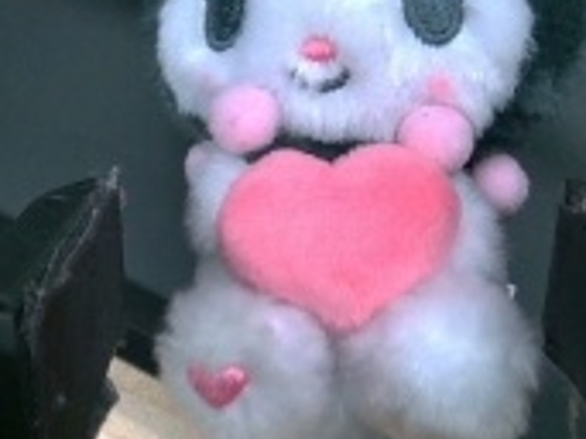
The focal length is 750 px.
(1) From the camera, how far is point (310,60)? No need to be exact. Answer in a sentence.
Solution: The distance between the lens and point (310,60) is 0.11 m.
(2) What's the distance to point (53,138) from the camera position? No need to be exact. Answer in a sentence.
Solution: Seen from the camera, point (53,138) lies at a depth of 0.15 m.
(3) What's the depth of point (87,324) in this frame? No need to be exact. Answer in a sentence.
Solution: The depth of point (87,324) is 0.08 m.
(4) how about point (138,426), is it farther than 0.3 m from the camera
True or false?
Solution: False
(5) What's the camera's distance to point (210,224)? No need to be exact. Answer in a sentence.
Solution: The range from the camera to point (210,224) is 0.10 m.
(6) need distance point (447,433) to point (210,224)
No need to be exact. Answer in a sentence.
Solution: A string stretched from point (447,433) to point (210,224) would measure 0.04 m.
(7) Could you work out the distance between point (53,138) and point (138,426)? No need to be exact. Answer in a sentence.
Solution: The segment joining point (53,138) and point (138,426) has a length of 0.06 m.
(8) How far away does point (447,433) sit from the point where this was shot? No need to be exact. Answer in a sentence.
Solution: In camera coordinates, point (447,433) has a depth of 0.09 m.
